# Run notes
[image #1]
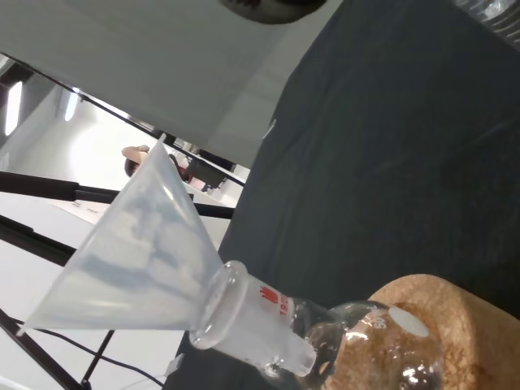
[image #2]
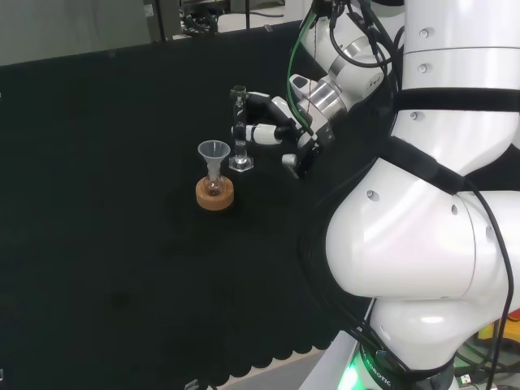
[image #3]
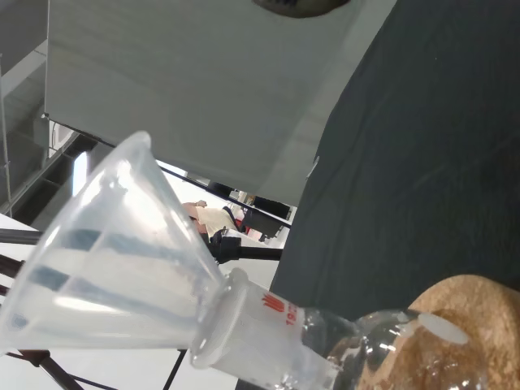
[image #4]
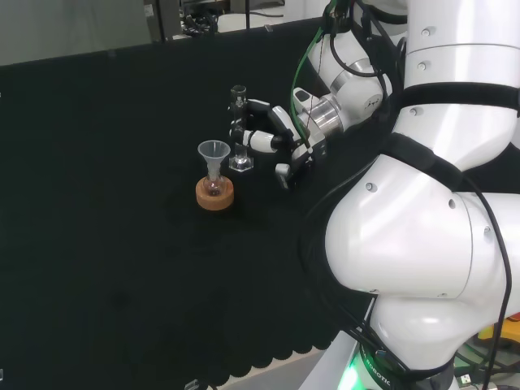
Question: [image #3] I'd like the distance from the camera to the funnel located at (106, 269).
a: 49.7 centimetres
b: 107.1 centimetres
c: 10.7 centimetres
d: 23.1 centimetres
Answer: c

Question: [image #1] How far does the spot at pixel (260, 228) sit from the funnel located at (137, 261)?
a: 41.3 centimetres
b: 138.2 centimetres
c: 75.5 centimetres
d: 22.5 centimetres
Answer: a

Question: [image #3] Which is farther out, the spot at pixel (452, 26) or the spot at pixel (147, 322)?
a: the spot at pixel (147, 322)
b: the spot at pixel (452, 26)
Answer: b

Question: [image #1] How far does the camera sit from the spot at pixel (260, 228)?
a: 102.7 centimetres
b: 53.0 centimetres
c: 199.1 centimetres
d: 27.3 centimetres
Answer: b

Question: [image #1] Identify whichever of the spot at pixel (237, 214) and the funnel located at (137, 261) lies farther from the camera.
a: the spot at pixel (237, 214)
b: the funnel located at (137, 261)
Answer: a

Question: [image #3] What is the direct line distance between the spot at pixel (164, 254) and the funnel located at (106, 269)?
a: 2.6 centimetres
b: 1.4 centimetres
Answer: b

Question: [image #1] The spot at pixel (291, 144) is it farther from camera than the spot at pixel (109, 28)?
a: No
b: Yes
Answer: a

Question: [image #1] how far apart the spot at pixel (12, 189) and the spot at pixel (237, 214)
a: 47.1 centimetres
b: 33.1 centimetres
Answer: b

